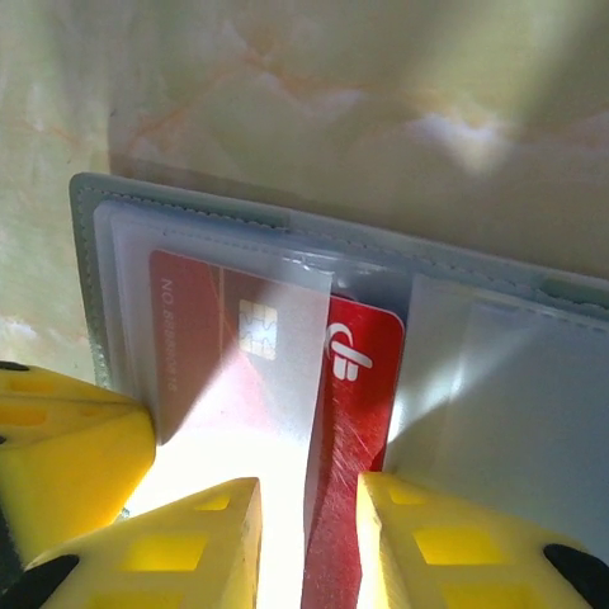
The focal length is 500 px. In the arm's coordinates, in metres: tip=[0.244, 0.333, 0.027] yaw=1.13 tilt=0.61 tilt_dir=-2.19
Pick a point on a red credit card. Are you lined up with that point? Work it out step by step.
Red credit card: pixel (360, 381)
Spot straight below the gripper: (338, 469)
Error right in the image ≈ 0.005 m
Error up in the image ≈ 0.022 m
Image right, in the arm's axes = (cos(yaw), sin(yaw)) = (cos(1.13), sin(1.13)) = (0.427, 0.904)
Image up, in the arm's axes = (-sin(yaw), cos(yaw)) = (-0.904, 0.427)
Move = error right · image right + error up · image up = 0.005 · (0.427, 0.904) + 0.022 · (-0.904, 0.427) = (-0.018, 0.014) m
Goal = tip + move = (0.244, 0.333) + (-0.018, 0.014) = (0.226, 0.347) m
Length of the move = √((-0.018)² + 0.014²) = 0.023 m
Lined up (within 0.02 m)? 0.023 ≥ 0.02, so no
